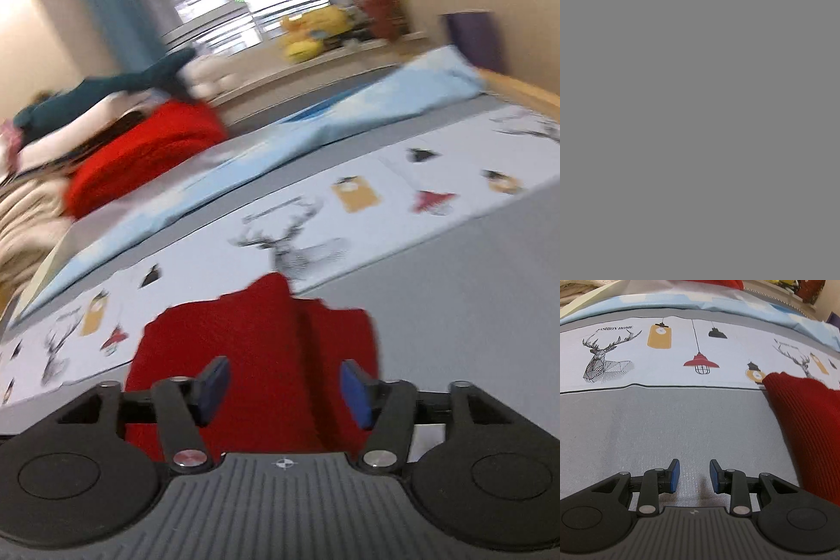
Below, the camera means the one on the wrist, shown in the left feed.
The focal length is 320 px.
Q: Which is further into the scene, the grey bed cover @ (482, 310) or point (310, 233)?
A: point (310, 233)
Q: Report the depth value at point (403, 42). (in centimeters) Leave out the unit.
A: 103.9
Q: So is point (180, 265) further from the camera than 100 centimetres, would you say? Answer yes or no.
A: No
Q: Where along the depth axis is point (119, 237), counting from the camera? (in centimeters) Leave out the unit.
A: 84.5
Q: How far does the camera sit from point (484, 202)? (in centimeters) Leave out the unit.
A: 38.2
